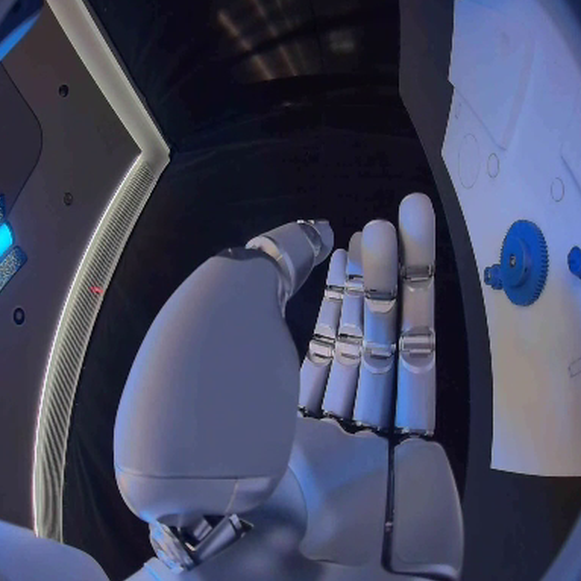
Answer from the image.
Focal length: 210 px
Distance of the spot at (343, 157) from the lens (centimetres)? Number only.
92.0

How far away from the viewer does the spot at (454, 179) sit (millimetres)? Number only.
263

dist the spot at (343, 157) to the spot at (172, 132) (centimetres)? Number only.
152.9

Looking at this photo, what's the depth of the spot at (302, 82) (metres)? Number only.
1.087

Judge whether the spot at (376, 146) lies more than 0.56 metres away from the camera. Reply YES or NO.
YES.

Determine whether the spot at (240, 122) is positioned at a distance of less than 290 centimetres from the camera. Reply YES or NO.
YES.

